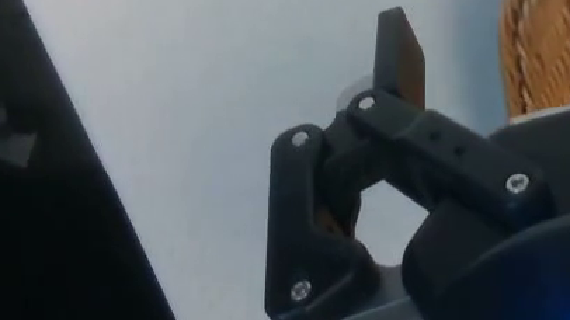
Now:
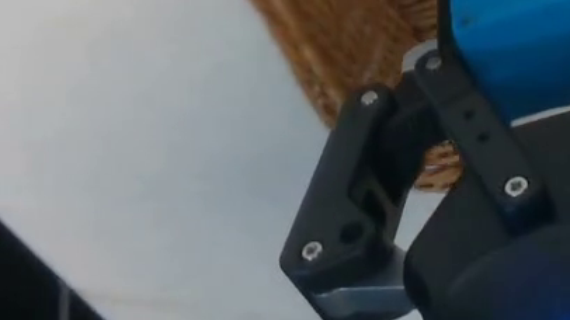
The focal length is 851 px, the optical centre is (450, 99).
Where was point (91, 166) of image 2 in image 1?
[255, 226]
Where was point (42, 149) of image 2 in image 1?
[218, 206]
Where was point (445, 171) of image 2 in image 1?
out of view
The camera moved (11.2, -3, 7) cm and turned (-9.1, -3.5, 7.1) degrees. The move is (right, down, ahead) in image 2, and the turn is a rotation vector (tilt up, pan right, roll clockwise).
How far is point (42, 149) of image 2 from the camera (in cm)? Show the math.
In image 1: (218, 206)
Lens distortion: small
Without the rotation = (218, 206) rotated by (9.1, 3.5, -7.1) degrees = (281, 94)
Shift in x = 281 − 42 = 239 px
Pixels from centre = 281 − 450 = -169 px
Depth = (focal length × move right − pixels from centre × move ahead) ÷ shift = (851 × 11.2 − (-169) × 7) ÷ 239 = (9531.2 − (-1183)) ÷ 239 = 10714.2 ÷ 239 = 44.8 cm
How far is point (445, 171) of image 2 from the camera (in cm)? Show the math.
In image 1: out of view, so can't triangulate
Estimated depth ≈ 37.0 cm
